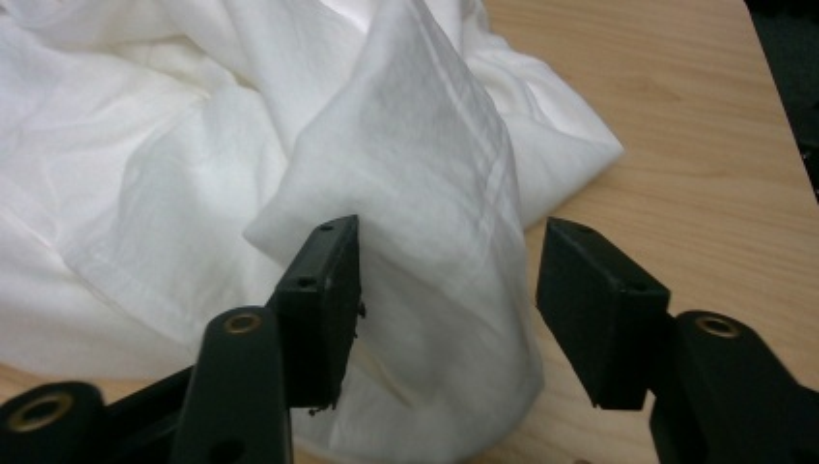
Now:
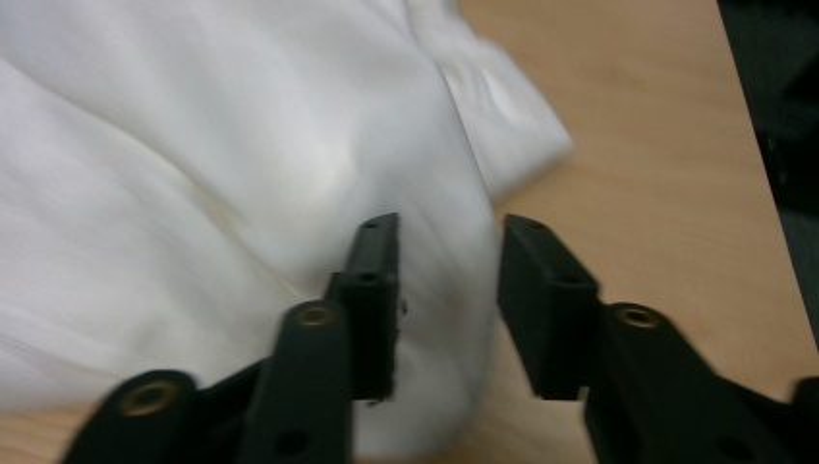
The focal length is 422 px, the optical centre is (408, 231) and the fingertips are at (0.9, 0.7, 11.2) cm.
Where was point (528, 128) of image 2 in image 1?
[582, 139]
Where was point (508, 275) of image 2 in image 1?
[555, 281]
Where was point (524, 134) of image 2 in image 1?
[579, 144]
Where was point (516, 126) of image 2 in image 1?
[570, 137]
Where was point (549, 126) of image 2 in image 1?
[603, 138]
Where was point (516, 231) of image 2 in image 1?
[564, 235]
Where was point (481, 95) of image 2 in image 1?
[532, 107]
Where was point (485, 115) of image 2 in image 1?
[538, 125]
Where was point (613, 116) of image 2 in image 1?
[654, 129]
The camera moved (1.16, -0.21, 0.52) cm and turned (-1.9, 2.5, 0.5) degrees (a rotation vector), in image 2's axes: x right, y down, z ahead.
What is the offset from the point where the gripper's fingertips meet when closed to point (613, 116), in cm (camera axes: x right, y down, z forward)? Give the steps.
Match in image 1: (654, 129)
Lens distortion: small, but the shift is too small to rely on once the turn is undone
Estimated depth ≈ 24.1 cm
Right of the camera = (x − centre x) × depth ÷ focal length = (613 − 408) × 24.1 ÷ 422 = 11.7 cm
Down from the camera = (y − centre y) × depth ÷ focal length = (116 − 231) × 24.1 ÷ 422 = -6.6 cm
Offset = (right, down, depth) − fingertips = (11.7, -6.6, 24.1) − (0.9, 0.7, 11.2) = (10.8, -7.3, 12.9) cm
Between the fingers? no
